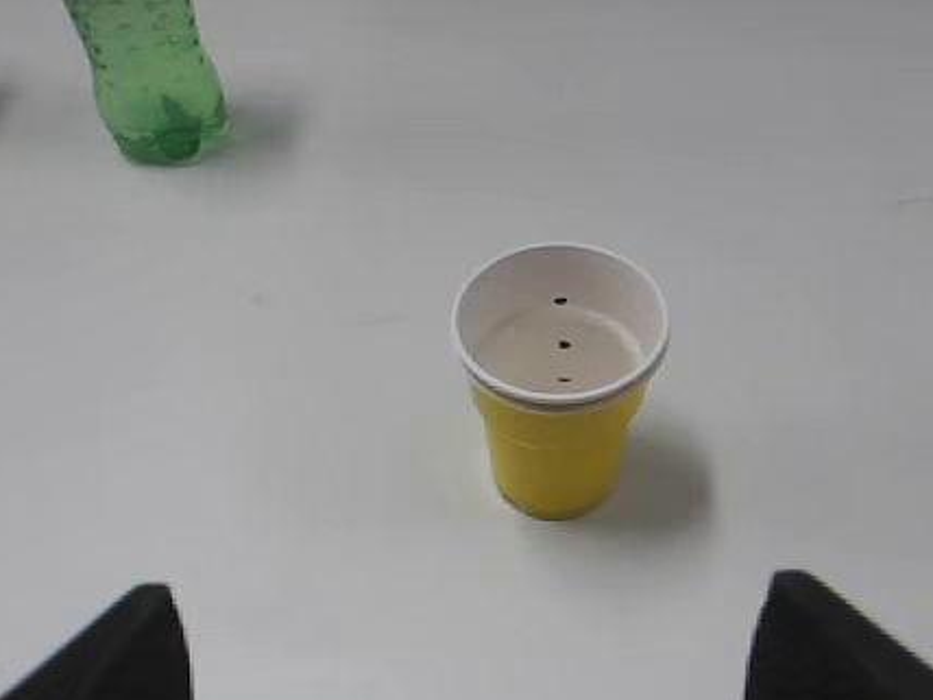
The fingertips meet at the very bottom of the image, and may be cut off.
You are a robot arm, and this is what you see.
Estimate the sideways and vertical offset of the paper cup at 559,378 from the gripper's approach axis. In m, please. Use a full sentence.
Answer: Aligning the claw with the paper cup at 559,378 in the end effector's frame takes 0.035 m right and 0.063 m down.
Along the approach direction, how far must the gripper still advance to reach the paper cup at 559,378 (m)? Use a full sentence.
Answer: The fingertips would come level with the paper cup at 559,378 after a forward move of 0.258 m.
